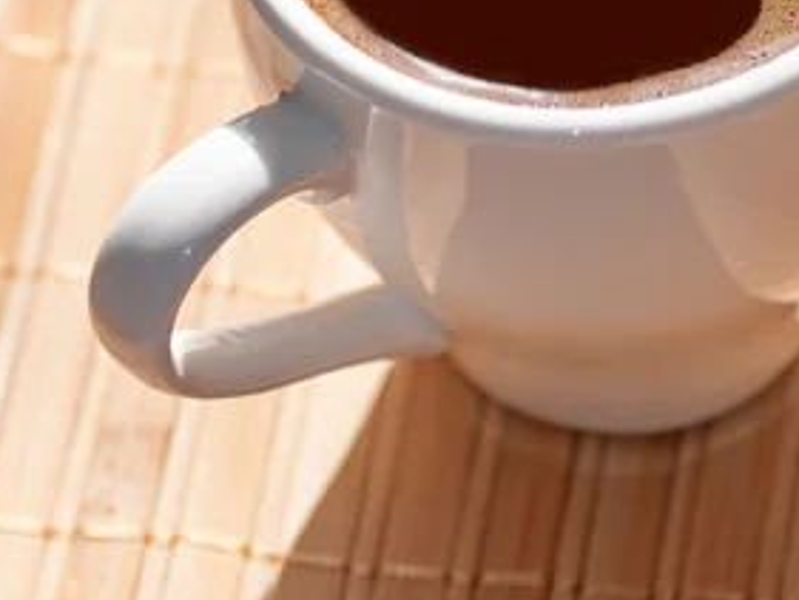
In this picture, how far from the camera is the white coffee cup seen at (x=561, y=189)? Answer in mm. Looks like 384 millimeters.
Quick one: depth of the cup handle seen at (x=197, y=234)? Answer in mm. 383 millimeters, roughly.
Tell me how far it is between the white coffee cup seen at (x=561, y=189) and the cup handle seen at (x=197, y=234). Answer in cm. 3.8 centimeters or so.
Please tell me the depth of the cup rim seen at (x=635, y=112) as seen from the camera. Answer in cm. It's roughly 38.1 centimeters from the lens.
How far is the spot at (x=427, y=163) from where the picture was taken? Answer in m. It's about 0.388 meters away.
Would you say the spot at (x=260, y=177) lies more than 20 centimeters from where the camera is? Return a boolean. True
